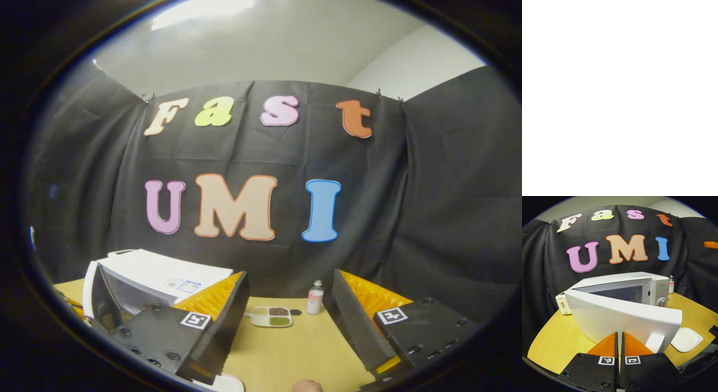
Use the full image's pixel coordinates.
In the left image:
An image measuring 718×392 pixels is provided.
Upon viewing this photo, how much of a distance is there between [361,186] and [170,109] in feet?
3.760

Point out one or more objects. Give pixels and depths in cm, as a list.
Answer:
- food tray (272, 316): 52.1 cm
- small bottle (314, 298): 52.7 cm

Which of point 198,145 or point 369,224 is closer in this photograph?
point 369,224

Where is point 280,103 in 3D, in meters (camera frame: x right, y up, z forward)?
(0.078, 0.519, 0.757)

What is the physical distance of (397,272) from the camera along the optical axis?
519mm

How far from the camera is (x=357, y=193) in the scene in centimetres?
67.2

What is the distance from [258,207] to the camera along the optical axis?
0.725 meters

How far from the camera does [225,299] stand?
98mm

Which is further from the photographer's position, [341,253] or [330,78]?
[330,78]

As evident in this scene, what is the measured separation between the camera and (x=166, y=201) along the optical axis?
0.766 meters

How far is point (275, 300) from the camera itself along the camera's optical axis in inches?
26.29

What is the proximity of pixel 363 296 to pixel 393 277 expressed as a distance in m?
0.760

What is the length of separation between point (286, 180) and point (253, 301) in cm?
63.2

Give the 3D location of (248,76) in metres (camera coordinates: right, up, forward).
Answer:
(-0.222, 1.625, 1.648)

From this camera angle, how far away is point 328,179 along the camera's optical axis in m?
0.693

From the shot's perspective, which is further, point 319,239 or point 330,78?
point 330,78

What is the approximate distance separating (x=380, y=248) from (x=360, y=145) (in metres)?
0.558

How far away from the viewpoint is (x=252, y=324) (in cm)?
47.4
